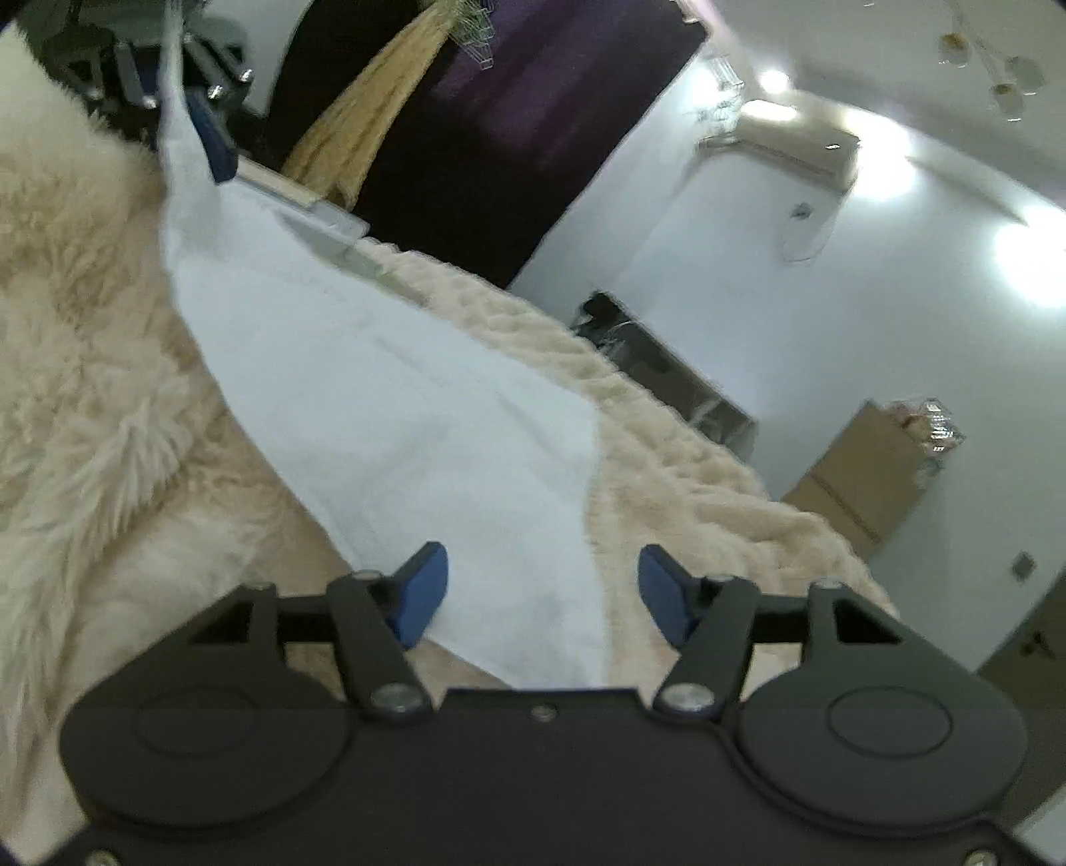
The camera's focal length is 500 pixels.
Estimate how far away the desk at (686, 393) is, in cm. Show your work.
Physical size ~ 110.7 cm
Opposite edges: (582, 304), (751, 449)
Size in the image = sqrt((751 - 582)**2 + (449 - 304)**2) = 223 px
Depth = focal length * physical size / size in the image = 500 * 110.7 / 223 = 248.2 cm
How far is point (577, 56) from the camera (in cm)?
205.2
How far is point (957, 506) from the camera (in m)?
1.57
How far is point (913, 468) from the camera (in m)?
1.40
